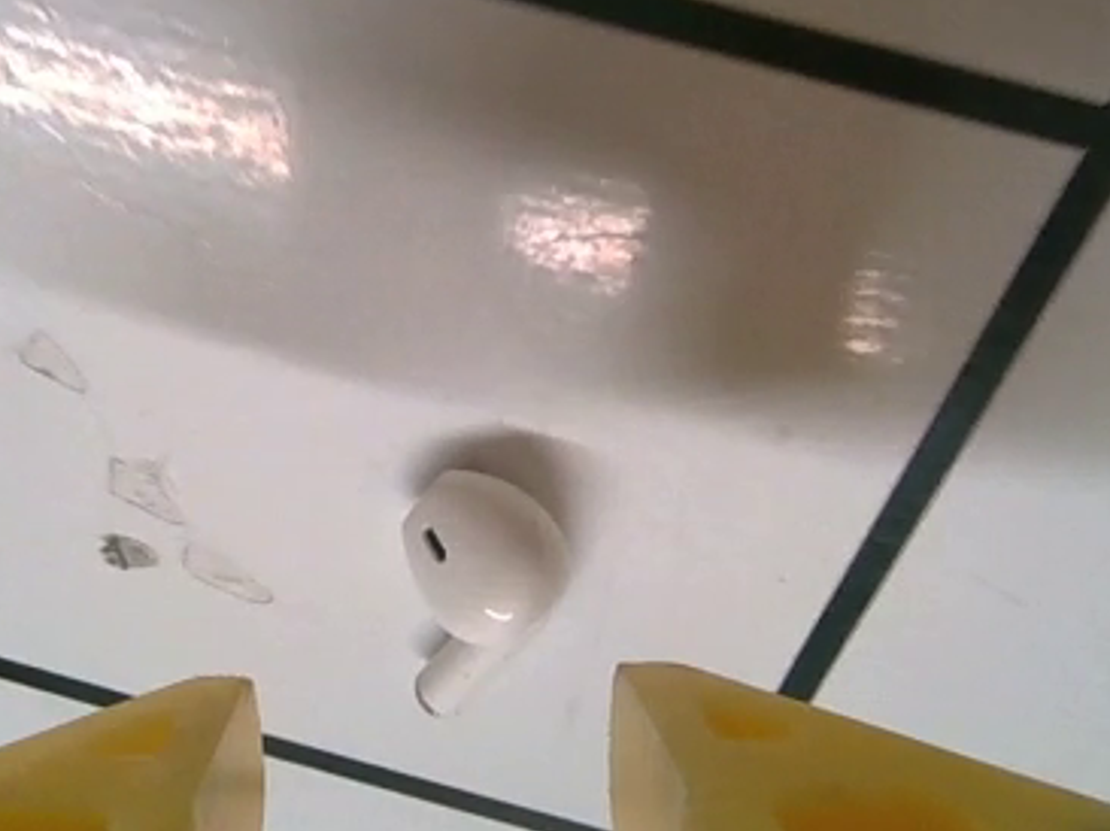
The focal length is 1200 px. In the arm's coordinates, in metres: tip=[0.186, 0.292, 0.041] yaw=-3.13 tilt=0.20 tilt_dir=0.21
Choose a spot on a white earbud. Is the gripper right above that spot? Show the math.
White earbud: pixel (483, 544)
Where the gripper would land: (476, 538)
Offset right in the image ≈ 0.001 m
Offset up in the image ≈ -0.001 m
Image right, in the arm's axes = (cos(yaw), sin(yaw)) = (cos(-3.13), sin(-3.13)) = (-1.000, -0.012)
Image up, in the arm's axes = (-sin(yaw), cos(yaw)) = (0.012, -1.000)
Move = offset right × image right + offset up × image up = 0.001 × (-1.000, -0.012) + (-0.001) × (0.012, -1.000) = (-0.001, 0.001) m
Goal = tip + move = (0.186, 0.292) + (-0.001, 0.001) = (0.185, 0.293) m
Length of the move = √((-0.001)² + 0.001²) = 0.001 m
Lined up (within 0.02 m)? 0.001 < 0.02, so yes
